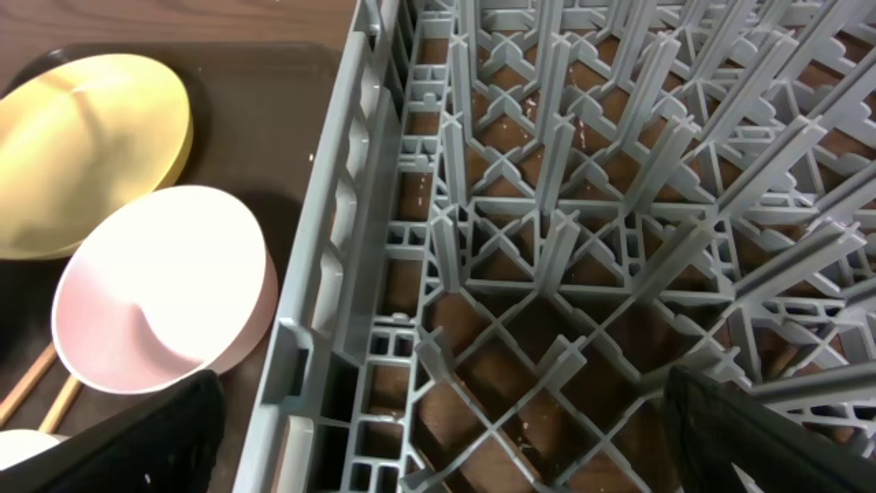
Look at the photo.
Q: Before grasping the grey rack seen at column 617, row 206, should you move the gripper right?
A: yes
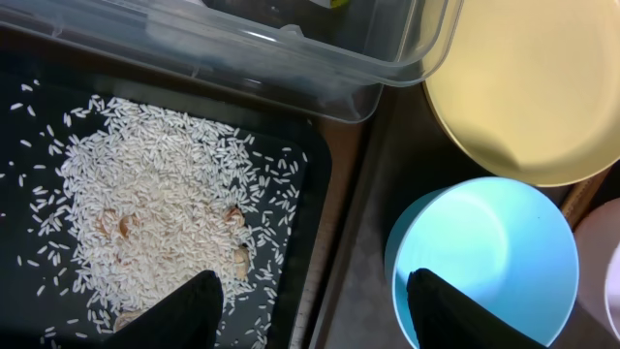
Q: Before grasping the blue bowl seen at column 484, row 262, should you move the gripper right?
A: yes
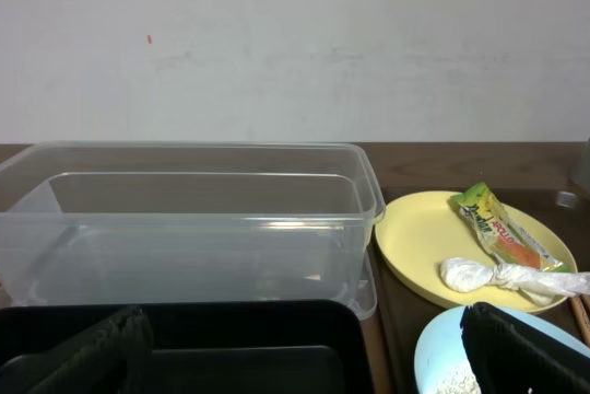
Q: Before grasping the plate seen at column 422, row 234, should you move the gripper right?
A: yes
